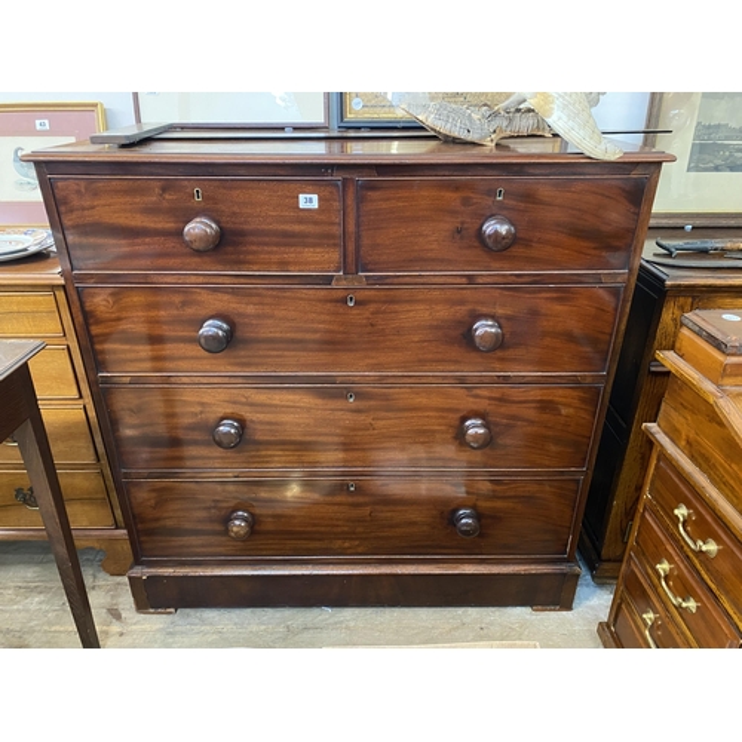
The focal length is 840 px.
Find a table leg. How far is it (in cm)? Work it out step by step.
Location: (57, 520)
Edges: (27, 368), (89, 647)
Apparent span = √((89 − 27)² + (647 − 368)²) = 286 px
True span ≈ 50.8 cm
Distance = focal length × true span ÷ apparent span = 840 × 50.8 ÷ 286 = 149.2 cm
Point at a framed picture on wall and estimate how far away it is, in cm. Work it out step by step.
Location: (233, 109)
Edges: (134, 107), (327, 110)
Apparent span = √((327 − 134)² + (110 − 107)²) = 193 px
True span ≈ 40.4 cm
Distance = focal length × true span ÷ apparent span = 840 × 40.4 ÷ 193 = 175.8 cm
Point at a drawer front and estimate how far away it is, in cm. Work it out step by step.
Location: (352, 331)
Edges: (89, 327), (610, 331)
Apparent span = √((610 − 89)² + (331 − 327)²) = 521 px
True span ≈ 91.9 cm
Distance = focal length × true span ÷ apparent span = 840 × 91.9 ÷ 521 = 148.2 cm
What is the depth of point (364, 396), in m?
1.54
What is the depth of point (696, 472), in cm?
129.5
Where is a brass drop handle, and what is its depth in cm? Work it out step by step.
Location: (686, 536)
Edges: (674, 509), (713, 557)
Apparent span = √((713 − 674)² + (557 − 509)²) = 62 px
True span ≈ 9.3 cm
Distance = focal length × true span ÷ apparent span = 840 × 9.3 ÷ 62 = 126.0 cm
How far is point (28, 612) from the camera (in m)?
1.78
